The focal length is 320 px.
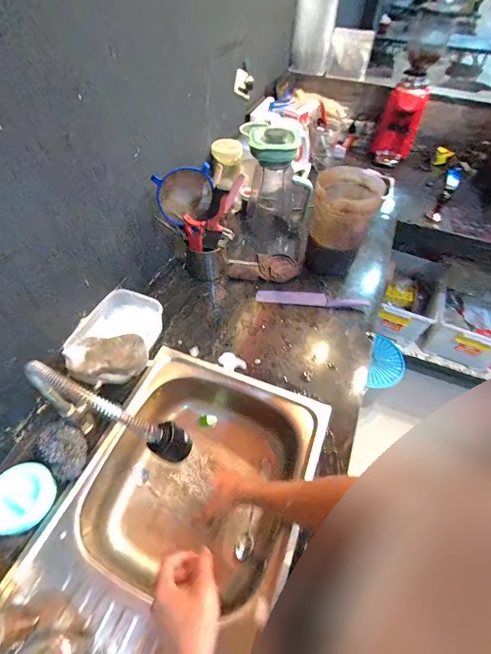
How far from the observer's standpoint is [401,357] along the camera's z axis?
5.038 feet

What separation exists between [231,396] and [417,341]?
1166mm

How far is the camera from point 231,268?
0.93m

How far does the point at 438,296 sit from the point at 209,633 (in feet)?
5.56

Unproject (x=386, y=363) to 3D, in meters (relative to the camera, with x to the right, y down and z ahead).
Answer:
(0.651, 0.169, 1.495)

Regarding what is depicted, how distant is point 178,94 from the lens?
0.83m

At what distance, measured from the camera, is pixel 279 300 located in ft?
2.85

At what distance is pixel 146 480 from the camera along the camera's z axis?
2.281ft

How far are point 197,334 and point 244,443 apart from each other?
28.2 centimetres

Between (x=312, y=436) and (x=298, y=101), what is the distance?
134.2cm

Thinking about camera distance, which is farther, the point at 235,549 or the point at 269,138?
the point at 269,138

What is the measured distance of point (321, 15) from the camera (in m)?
1.21

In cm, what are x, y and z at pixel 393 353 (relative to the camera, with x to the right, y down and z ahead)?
(69.7, 12.5, 153.3)

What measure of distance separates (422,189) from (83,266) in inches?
50.64

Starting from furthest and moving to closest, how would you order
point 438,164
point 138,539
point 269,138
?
point 438,164 > point 269,138 > point 138,539

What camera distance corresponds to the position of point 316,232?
861 mm

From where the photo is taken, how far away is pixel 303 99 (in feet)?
4.31

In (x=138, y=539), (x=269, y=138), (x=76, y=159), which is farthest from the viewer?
(x=269, y=138)

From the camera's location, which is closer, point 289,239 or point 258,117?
point 289,239

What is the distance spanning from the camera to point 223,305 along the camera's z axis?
0.86 m

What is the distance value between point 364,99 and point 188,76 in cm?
84.1

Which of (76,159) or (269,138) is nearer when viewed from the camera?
(76,159)

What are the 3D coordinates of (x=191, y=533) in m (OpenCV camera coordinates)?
(-0.108, 0.414, 0.649)
